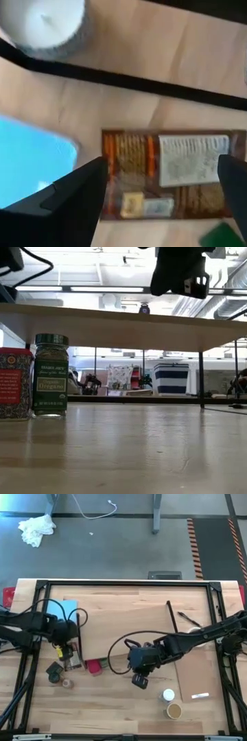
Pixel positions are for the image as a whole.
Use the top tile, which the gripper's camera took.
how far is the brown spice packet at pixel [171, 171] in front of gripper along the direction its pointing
Roughly 56 millimetres.

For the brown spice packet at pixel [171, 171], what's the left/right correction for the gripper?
For the brown spice packet at pixel [171, 171]: 12 millimetres to the right.

